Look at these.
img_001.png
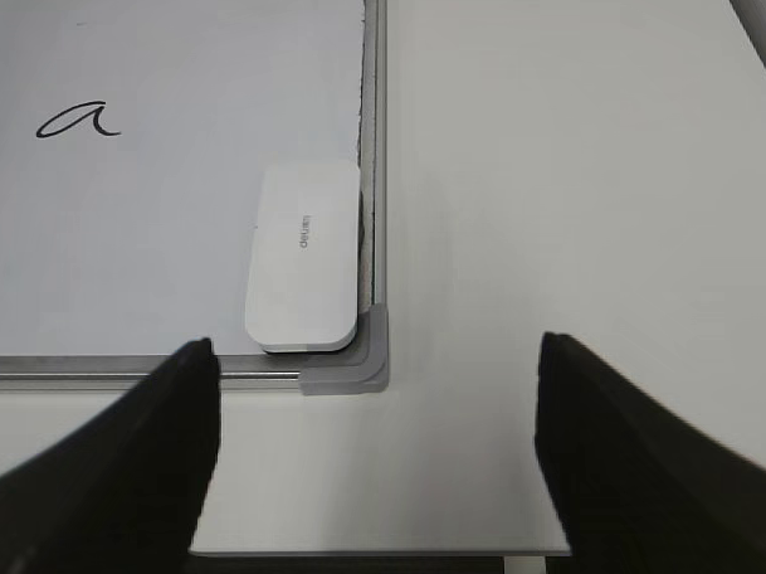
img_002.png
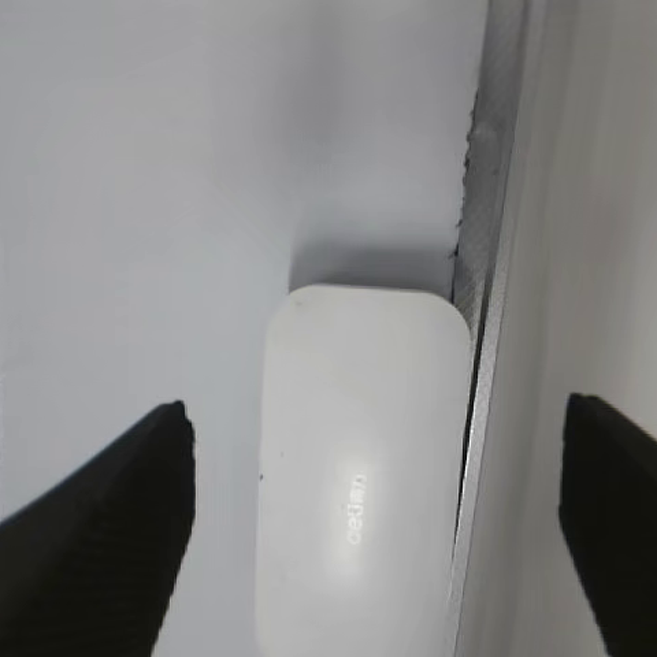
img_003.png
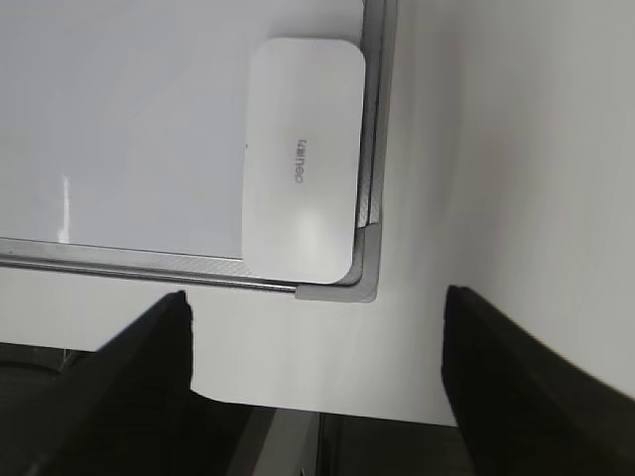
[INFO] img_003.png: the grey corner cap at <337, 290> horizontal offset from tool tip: Right 1.6cm
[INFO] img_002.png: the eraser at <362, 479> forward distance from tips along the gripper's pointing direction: 9.6cm
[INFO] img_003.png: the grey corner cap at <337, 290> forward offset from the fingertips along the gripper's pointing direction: 14.9cm
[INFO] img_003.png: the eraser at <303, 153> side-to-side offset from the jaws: Left 0.4cm
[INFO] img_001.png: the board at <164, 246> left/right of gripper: Left
